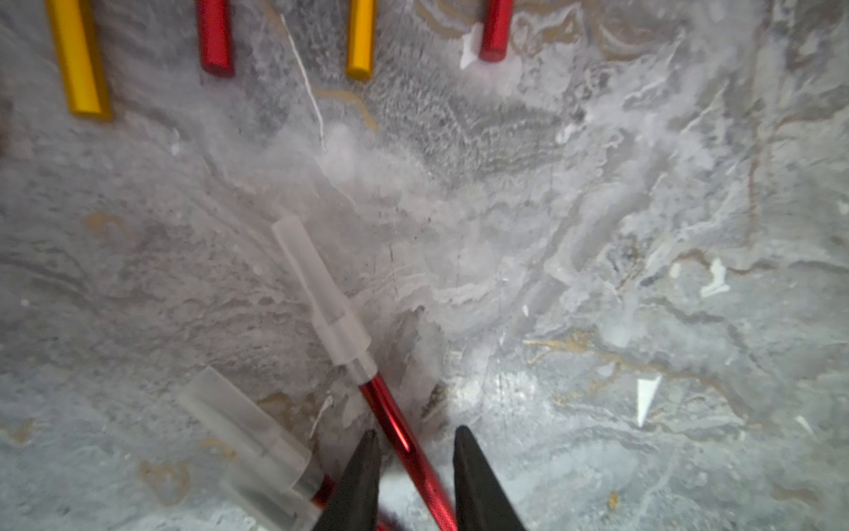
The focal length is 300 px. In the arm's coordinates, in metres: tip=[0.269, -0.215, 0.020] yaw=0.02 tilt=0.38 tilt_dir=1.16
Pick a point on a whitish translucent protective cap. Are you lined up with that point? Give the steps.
Whitish translucent protective cap: at (246, 428)
Going straight down, the gripper lands at: (415, 432)
Error right in the picture ≈ -0.052 m
Error up in the picture ≈ 0.007 m
Picture right, in the arm's axes = (cos(yaw), sin(yaw)) = (cos(0.02), sin(0.02)) = (1.000, 0.020)
Picture up, in the arm's axes = (-sin(yaw), cos(yaw)) = (-0.020, 1.000)
Move = error right × picture right + error up × picture up = -0.052 × (1.000, 0.020) + 0.007 × (-0.020, 1.000) = (-0.052, 0.006) m
Target = tip + move = (0.269, -0.215) + (-0.052, 0.006) = (0.217, -0.209) m
Length of the move = √((-0.052)² + 0.006²) = 0.052 m
Lined up (within 0.02 m)? 0.052 ≥ 0.02, so no
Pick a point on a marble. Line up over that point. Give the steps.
Marble: at (576, 214)
Going straight down, the gripper lands at: (415, 432)
Error right in the picture ≈ 0.054 m
Error up in the picture ≈ 0.067 m
Picture right, in the arm's axes = (cos(yaw), sin(yaw)) = (cos(0.02), sin(0.02)) = (1.000, 0.020)
Picture up, in the arm's axes = (-sin(yaw), cos(yaw)) = (-0.020, 1.000)
Move = error right × picture right + error up × picture up = 0.054 × (1.000, 0.020) + 0.067 × (-0.020, 1.000) = (0.053, 0.068) m
Target = tip + move = (0.269, -0.215) + (0.053, 0.068) = (0.322, -0.147) m
Length of the move = √(0.053² + 0.068²) = 0.086 m
Already lined up (within 0.02 m)? 0.086 ≥ 0.02, so no
